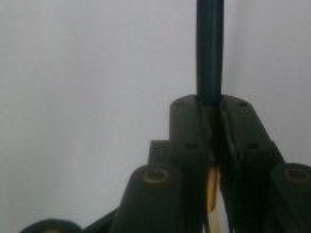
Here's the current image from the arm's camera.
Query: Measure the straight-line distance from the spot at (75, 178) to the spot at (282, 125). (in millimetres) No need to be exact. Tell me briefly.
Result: About 137 millimeters apart.
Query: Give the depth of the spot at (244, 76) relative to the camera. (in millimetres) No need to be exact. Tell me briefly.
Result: About 223 millimeters.
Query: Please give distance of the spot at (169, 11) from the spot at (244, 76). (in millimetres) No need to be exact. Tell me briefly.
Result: Somewhere around 70 millimeters.
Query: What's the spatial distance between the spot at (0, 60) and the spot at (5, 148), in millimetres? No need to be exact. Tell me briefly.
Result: Just about 58 millimeters.
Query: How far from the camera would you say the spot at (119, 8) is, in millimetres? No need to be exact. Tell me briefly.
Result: Somewhere near 231 millimeters.
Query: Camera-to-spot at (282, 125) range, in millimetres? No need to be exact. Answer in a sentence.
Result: That's 216 millimeters.
